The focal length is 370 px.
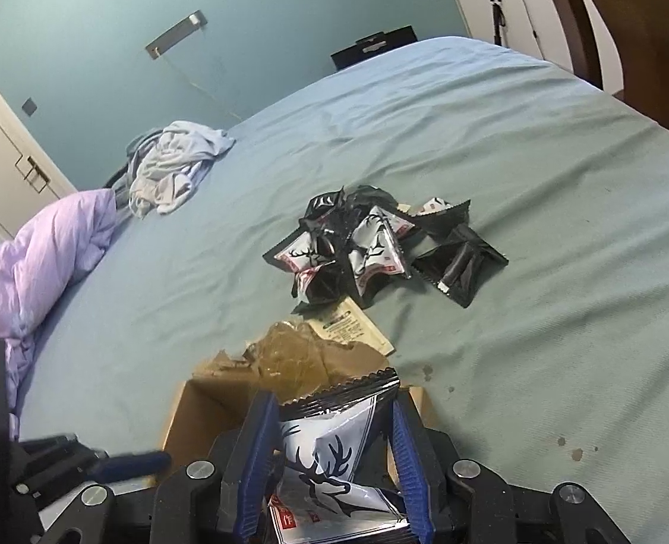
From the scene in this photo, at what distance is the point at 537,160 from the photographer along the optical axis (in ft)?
1.136

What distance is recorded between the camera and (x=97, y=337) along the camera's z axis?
52.6cm

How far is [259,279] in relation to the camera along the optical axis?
415 mm

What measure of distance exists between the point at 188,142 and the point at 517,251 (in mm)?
785

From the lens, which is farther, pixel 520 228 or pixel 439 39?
pixel 439 39

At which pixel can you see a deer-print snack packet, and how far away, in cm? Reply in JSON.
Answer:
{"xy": [325, 475], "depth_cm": 9.8}

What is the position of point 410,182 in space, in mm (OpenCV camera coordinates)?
(88, -105, 414)

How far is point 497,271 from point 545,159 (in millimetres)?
171

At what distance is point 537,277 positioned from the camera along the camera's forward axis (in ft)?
0.849

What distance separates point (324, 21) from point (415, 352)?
70.74 inches

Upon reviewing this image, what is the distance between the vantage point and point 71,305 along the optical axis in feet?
2.321

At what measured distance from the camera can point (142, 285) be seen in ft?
1.841

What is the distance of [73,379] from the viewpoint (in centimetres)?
48.1

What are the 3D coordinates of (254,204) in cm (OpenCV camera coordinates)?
(-12.3, -10.7, 55.6)

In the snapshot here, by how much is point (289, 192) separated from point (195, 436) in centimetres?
37.4

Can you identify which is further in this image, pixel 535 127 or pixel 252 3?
pixel 252 3

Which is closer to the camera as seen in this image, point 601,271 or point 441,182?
point 601,271

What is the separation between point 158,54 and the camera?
1487 mm
